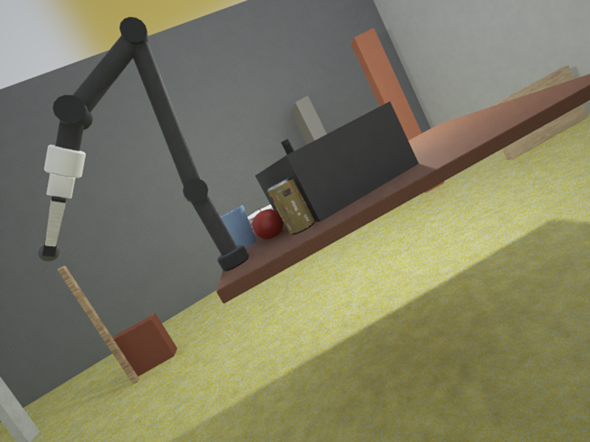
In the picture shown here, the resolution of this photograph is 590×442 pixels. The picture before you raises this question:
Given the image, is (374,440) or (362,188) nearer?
(362,188)

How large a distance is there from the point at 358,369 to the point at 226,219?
0.760 m

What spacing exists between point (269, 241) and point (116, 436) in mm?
1543

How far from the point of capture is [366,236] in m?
2.784

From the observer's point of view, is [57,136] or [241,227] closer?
[57,136]

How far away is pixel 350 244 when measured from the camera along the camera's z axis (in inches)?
110.14

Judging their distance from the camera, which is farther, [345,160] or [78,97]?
[345,160]

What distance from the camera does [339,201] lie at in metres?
0.829

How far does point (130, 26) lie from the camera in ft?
2.448

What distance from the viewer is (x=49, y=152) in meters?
0.678

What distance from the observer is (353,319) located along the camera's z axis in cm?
165.8

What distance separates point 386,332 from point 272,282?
155.9 cm

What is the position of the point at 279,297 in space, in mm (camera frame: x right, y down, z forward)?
(-110, 533, 2452)

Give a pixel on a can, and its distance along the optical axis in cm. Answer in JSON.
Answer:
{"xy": [291, 206], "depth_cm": 80.2}

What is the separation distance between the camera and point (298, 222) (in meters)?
0.808

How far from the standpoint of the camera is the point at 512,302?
1222 millimetres

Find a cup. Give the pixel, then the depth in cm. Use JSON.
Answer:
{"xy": [240, 227], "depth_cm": 98.4}

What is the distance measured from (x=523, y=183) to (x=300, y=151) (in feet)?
6.441

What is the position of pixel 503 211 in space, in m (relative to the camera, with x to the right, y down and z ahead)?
(1.148, -0.055, 1.956)
